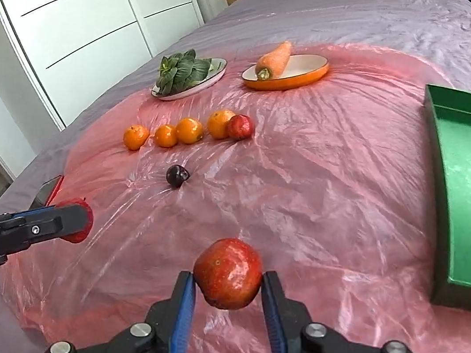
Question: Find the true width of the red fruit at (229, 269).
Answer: 1.1 in.

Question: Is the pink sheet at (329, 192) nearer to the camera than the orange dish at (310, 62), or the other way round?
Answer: The pink sheet.

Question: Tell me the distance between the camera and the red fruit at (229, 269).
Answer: 4.4 in.

